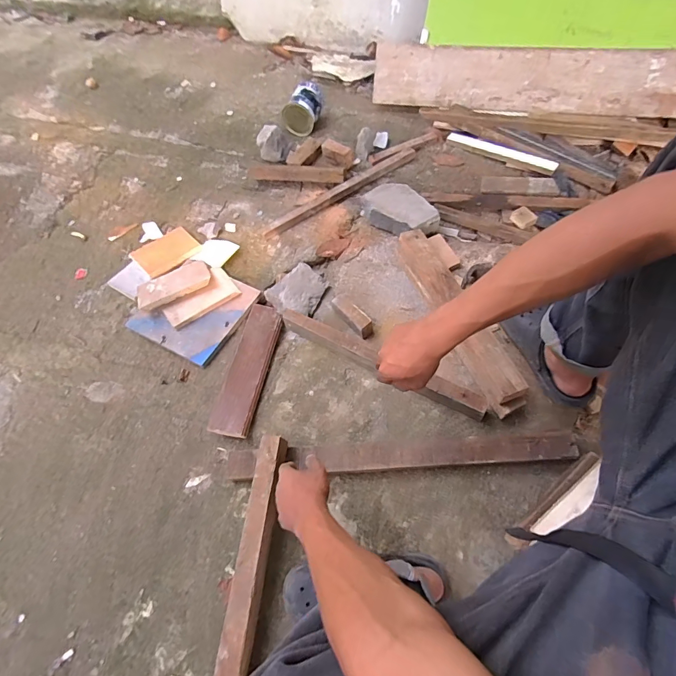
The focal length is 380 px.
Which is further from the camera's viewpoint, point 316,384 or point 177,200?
point 177,200

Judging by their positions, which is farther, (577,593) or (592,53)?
(592,53)

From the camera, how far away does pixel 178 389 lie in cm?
91.9

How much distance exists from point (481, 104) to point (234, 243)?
96.8 cm

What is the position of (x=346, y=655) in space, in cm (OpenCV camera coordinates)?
(0.6, 22.8, 26.7)

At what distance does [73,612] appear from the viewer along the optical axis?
722 mm

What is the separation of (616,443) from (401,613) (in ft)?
0.999

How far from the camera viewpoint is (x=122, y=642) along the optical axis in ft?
2.259

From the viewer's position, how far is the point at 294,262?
1.094 metres

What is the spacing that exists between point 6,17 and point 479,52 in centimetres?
220.9

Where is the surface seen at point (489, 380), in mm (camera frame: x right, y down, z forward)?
(320, 91, 787)

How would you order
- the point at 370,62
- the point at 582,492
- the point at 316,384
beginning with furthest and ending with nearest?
the point at 370,62 > the point at 316,384 > the point at 582,492

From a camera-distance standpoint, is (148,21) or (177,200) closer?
(177,200)

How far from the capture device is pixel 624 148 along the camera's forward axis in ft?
3.862

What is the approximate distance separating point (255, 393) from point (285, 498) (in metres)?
0.366

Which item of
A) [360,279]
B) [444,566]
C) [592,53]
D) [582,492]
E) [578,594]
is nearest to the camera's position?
[578,594]

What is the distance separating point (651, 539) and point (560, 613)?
117 millimetres

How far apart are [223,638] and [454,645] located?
0.528 m

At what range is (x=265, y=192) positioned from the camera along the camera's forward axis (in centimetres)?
125.0

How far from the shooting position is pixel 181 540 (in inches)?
30.07

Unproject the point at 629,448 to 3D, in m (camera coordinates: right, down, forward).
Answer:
(0.313, 0.119, 0.392)

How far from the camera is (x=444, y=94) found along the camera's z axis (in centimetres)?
131.8

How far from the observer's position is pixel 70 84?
1.635 metres
